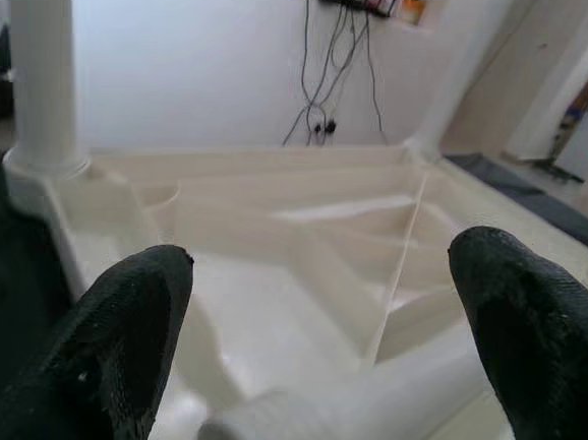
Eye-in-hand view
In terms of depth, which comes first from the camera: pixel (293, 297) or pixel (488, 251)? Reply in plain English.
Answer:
Depth-wise, of pixel (293, 297) and pixel (488, 251), the nearer is pixel (488, 251).
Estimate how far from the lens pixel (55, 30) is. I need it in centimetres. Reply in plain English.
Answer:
Pixel (55, 30) lies at roughly 25.8 centimetres from the camera.
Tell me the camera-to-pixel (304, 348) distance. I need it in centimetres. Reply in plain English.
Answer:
In camera coordinates, pixel (304, 348) has a depth of 24.0 centimetres.
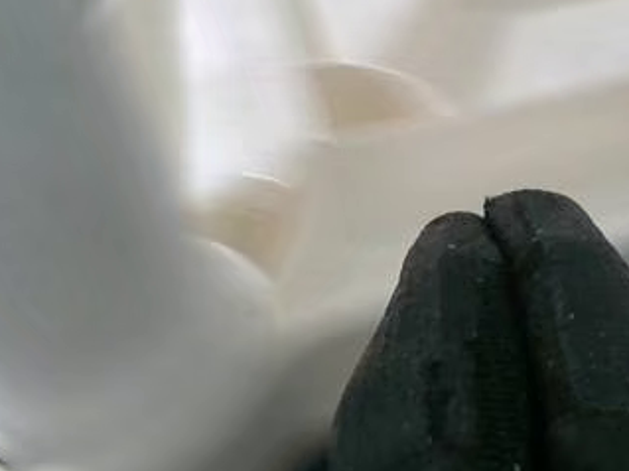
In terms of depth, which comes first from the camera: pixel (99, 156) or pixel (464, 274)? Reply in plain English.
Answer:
Depth-wise, of pixel (99, 156) and pixel (464, 274), the nearer is pixel (464, 274).
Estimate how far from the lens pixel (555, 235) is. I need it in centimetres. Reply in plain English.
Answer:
Pixel (555, 235) lies at roughly 8.0 centimetres from the camera.
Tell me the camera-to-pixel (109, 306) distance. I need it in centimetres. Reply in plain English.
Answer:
In camera coordinates, pixel (109, 306) has a depth of 13.5 centimetres.
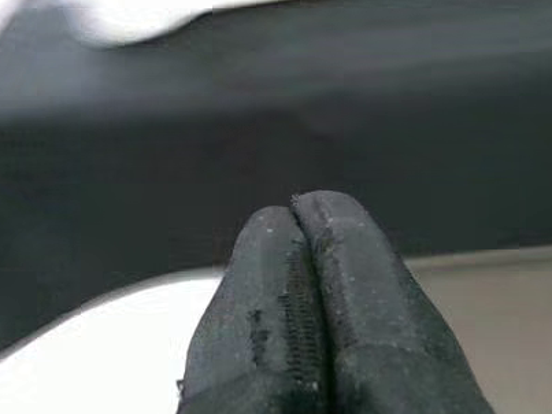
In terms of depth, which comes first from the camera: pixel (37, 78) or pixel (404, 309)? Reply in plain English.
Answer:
Depth-wise, of pixel (37, 78) and pixel (404, 309), the nearer is pixel (404, 309).
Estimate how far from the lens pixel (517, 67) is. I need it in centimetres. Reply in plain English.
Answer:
Pixel (517, 67) lies at roughly 25.9 centimetres from the camera.
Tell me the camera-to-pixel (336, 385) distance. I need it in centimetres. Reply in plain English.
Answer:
In camera coordinates, pixel (336, 385) has a depth of 6.2 centimetres.
